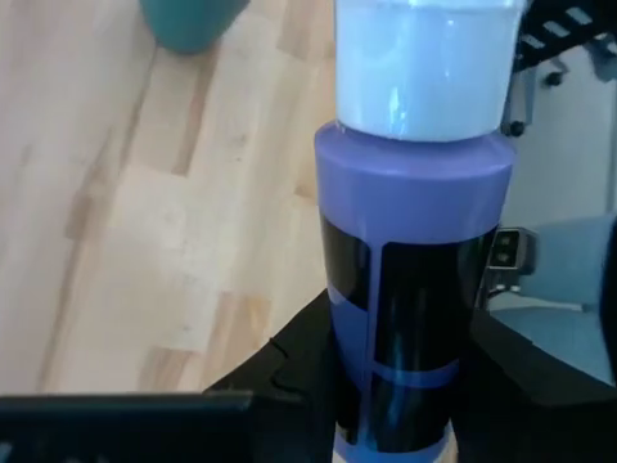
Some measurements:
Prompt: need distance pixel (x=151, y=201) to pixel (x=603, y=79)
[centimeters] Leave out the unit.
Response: 140.5

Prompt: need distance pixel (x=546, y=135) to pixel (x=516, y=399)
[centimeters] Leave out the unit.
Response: 193.7

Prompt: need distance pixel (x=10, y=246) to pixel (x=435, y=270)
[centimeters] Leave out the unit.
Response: 30.4

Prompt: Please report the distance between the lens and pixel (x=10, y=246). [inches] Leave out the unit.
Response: 11.2

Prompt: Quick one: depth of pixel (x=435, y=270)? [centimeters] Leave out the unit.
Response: 6.3

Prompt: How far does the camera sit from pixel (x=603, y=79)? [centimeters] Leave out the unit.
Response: 118.2

